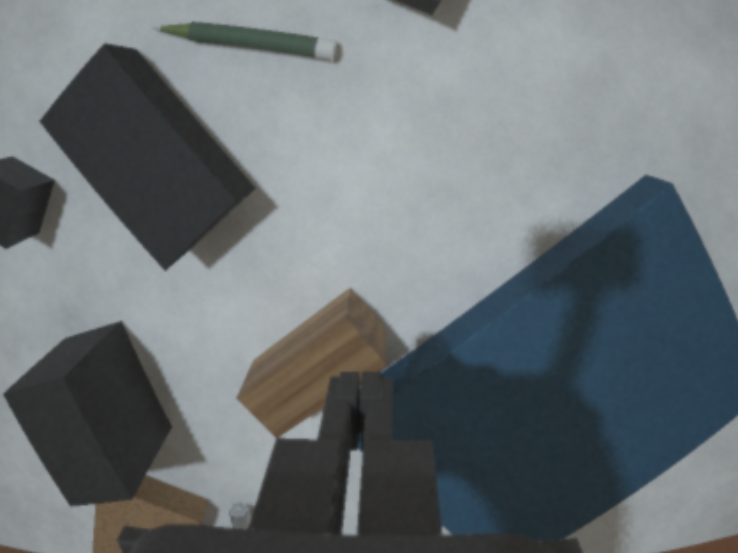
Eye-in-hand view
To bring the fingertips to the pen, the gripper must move 5.4 centimeters left, 13.3 centimeters up and 9.5 centimeters forward.
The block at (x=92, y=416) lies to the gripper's left.
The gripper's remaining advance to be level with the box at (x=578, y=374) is 7.8 centimeters.
